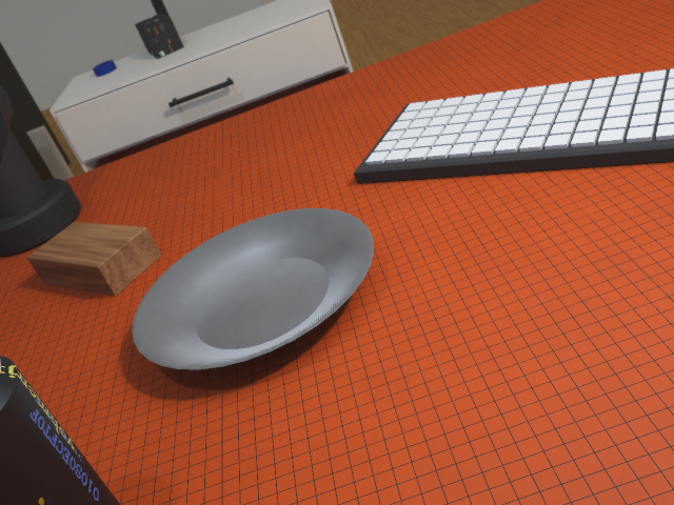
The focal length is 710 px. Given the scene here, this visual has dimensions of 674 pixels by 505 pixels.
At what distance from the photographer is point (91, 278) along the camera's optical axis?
59.1 centimetres

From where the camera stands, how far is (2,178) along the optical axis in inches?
28.14

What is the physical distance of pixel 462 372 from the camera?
15.09 inches

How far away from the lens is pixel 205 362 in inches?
17.18

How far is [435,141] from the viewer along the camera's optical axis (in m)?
0.60

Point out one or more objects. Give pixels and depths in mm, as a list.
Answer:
- keyboard [578,125]: 535 mm
- plate [253,288]: 519 mm
- block [95,257]: 588 mm

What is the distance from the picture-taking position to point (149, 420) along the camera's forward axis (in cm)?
43.8

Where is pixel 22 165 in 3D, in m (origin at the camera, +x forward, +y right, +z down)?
(0.730, -0.323, -0.089)

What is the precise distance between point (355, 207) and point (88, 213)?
0.34 meters

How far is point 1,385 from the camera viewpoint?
28.9 centimetres

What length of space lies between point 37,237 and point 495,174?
1.537 ft

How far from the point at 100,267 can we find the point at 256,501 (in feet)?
0.94

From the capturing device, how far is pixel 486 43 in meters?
0.80

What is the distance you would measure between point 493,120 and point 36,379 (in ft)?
1.35

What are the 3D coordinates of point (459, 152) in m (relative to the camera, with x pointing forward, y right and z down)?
(0.563, 0.098, -0.080)
